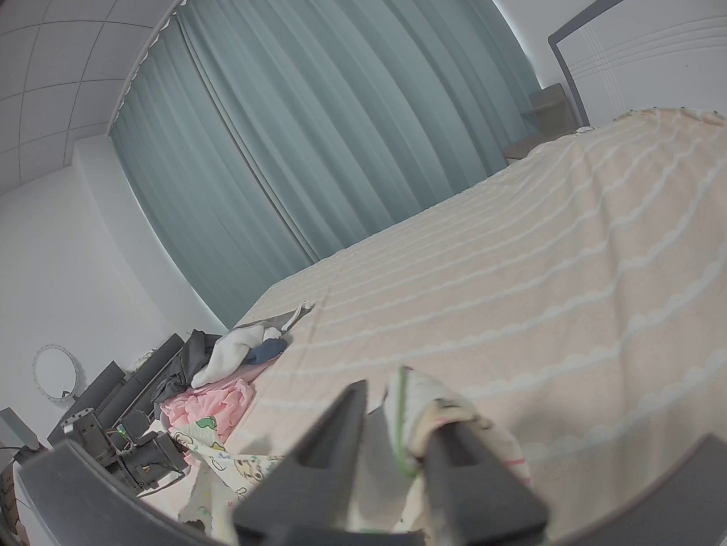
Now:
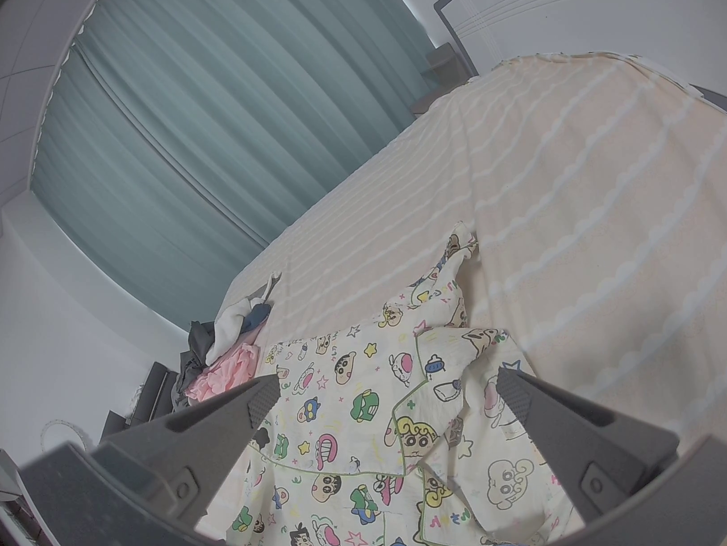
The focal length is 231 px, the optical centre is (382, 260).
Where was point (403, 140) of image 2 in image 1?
[495, 183]
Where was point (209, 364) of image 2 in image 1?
[194, 386]
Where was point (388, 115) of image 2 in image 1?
[478, 154]
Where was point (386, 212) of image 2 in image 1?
[466, 276]
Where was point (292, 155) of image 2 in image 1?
[365, 174]
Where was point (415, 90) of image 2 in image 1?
[512, 131]
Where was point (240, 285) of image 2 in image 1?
[270, 298]
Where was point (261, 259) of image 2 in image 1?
[303, 275]
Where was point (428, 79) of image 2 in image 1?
[528, 123]
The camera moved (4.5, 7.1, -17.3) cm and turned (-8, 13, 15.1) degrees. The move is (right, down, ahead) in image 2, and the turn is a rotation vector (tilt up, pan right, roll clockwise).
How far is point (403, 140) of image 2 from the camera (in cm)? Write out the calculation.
Same point in image 1: (495, 183)
Lens distortion: too large to triangulate
Depth by eye ≈ 96.8 cm
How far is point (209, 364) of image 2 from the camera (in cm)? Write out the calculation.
Same point in image 1: (194, 386)
Lens distortion: too large to triangulate
Depth by eye ≈ 53.2 cm
